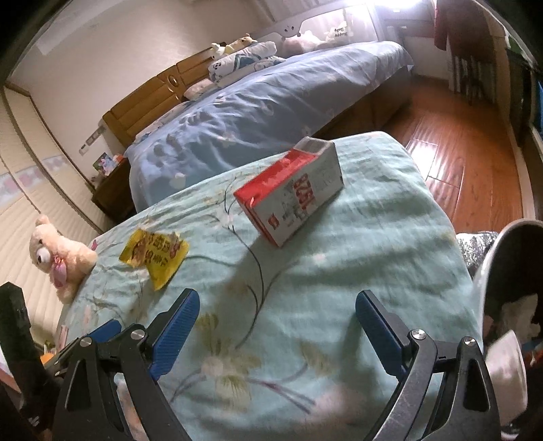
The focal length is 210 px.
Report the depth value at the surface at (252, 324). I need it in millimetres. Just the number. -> 135
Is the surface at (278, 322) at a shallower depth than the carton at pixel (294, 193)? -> Yes.
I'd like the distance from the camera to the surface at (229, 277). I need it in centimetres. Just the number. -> 16.9
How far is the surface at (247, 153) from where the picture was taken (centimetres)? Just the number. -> 48.2
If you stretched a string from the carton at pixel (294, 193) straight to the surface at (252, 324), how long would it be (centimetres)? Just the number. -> 9.7
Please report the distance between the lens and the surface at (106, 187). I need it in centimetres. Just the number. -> 152.5
